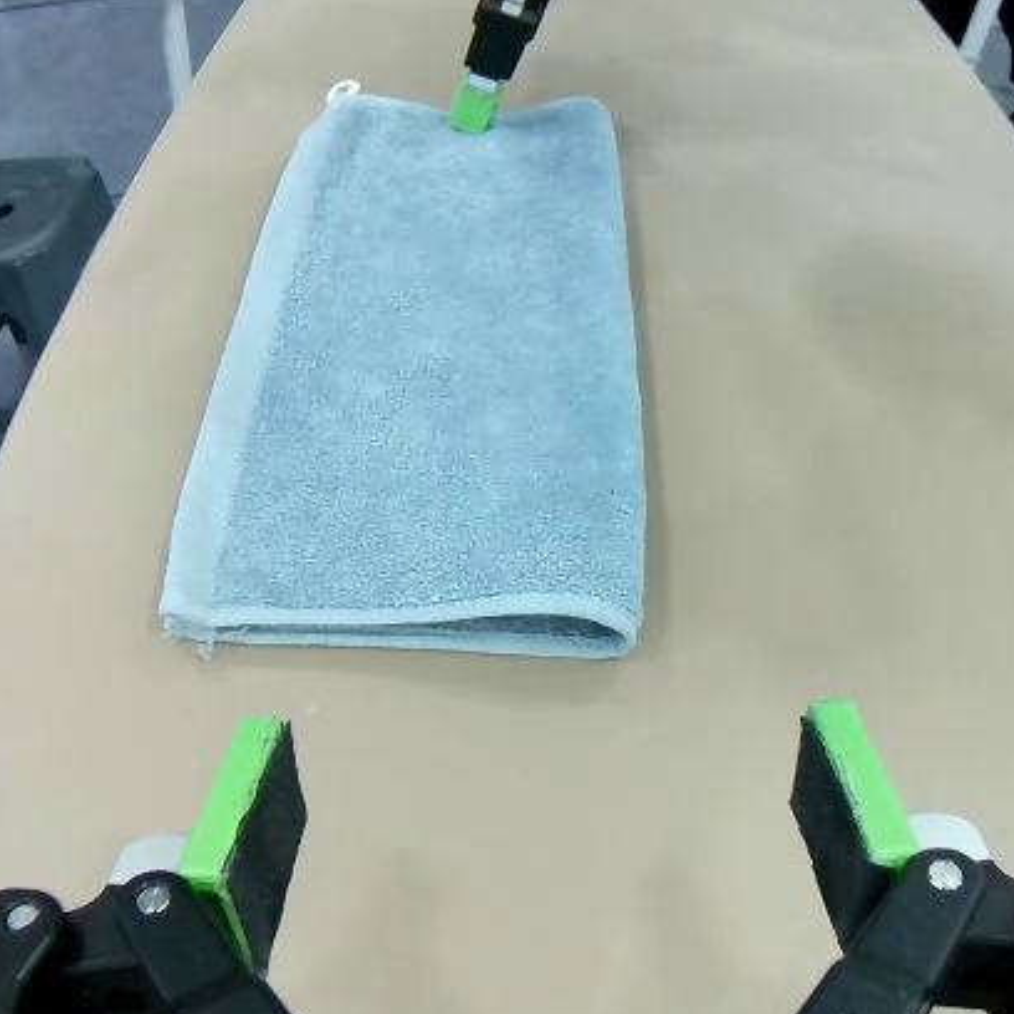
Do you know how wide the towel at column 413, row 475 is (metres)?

0.179

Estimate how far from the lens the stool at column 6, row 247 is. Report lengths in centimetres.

108.0

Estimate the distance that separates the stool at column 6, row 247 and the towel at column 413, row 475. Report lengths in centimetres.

107.3

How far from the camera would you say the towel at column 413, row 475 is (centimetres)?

34.6

